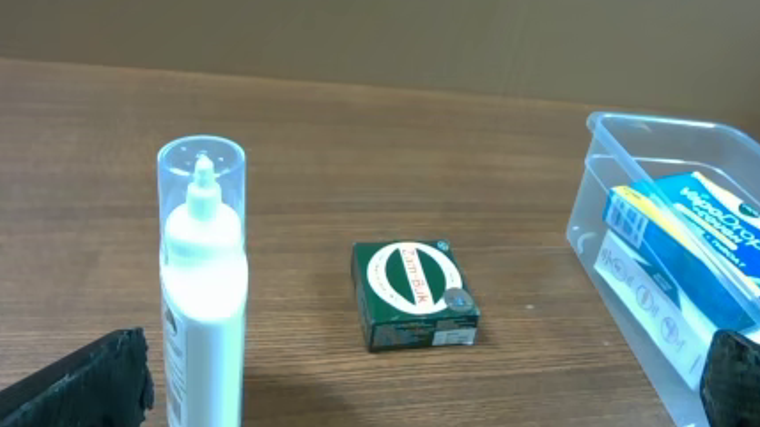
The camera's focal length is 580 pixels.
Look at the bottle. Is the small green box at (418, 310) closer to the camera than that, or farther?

Farther.

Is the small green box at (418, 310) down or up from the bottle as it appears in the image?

Down.

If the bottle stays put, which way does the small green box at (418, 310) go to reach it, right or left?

Left.

